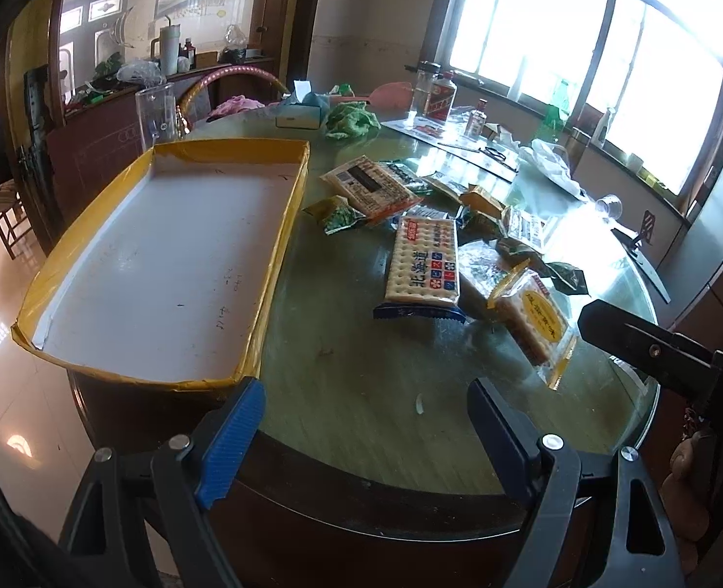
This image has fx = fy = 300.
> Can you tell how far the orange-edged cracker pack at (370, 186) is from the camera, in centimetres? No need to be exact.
Approximately 31cm.
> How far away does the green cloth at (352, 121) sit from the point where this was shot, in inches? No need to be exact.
19in or so.
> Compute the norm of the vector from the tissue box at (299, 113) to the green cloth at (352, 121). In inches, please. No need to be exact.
Best guess: 4in.
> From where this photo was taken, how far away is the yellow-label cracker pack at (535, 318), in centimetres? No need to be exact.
Maybe 21cm.
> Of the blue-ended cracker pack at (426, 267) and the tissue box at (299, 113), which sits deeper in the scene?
The tissue box, it's more distant.
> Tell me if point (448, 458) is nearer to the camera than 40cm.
Yes
